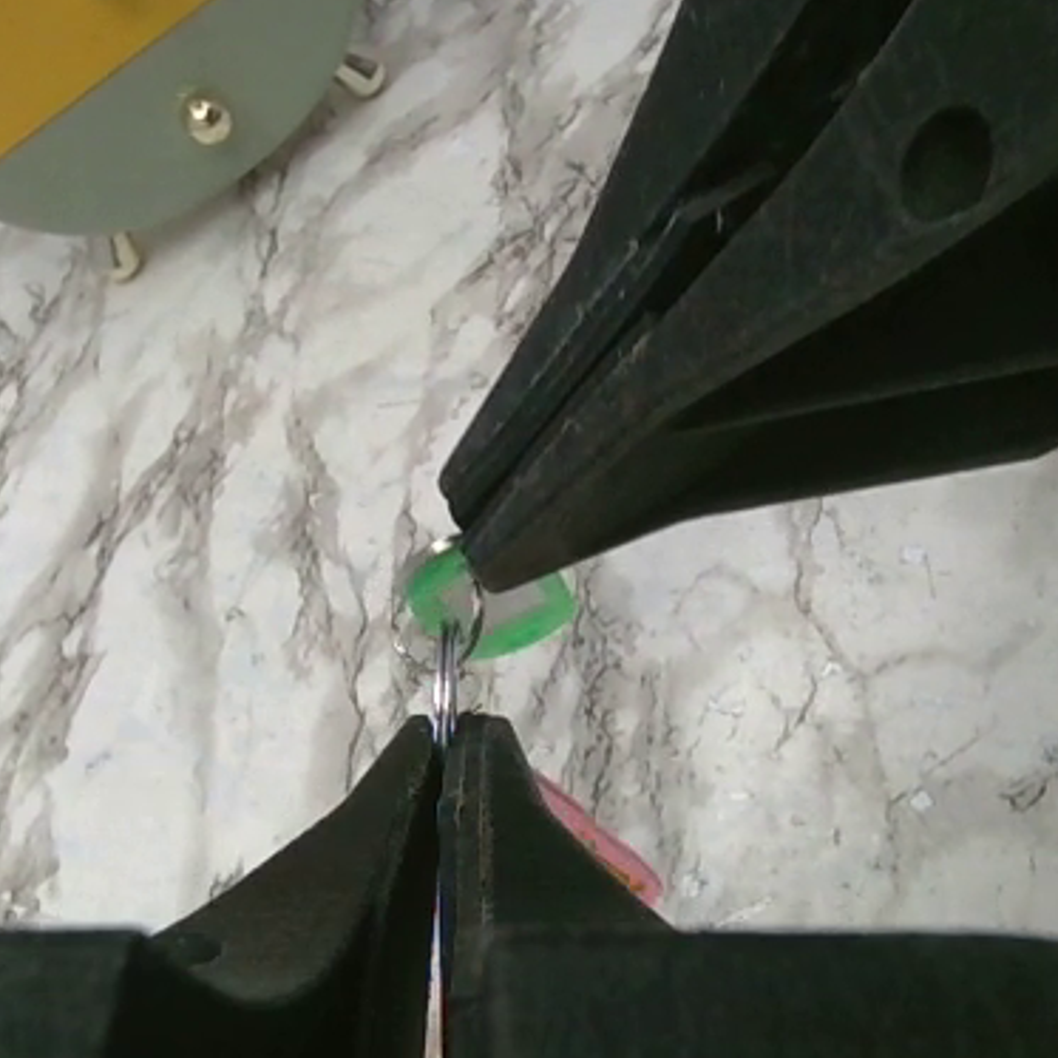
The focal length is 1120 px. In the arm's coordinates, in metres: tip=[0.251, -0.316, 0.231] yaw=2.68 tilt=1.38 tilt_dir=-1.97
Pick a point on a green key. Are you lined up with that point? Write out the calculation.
Green key: pixel (509, 599)
Spot straight below the gripper: (719, 991)
Error right in the image ~ 0.007 m, after correcting for the viewing angle (in raw pixels, the point is left of the landing spot)
Error up in the image ~ 0.022 m
Image right, in the arm's axes = (cos(yaw), sin(yaw)) = (cos(2.68), sin(2.68)) = (-0.895, 0.445)
Image up, in the arm's axes = (-sin(yaw), cos(yaw)) = (-0.445, -0.895)
Move = error right * image right + error up * image up = 0.007 * (-0.895, 0.445) + 0.022 * (-0.445, -0.895) = (-0.016, -0.017) m
Goal = tip + move = (0.251, -0.316) + (-0.016, -0.017) = (0.235, -0.333) m
Length of the move = sqrt((-0.016)**2 + (-0.017)**2) = 0.023 m
Lined up (within 0.02 m)? 0.023 >= 0.02, so no
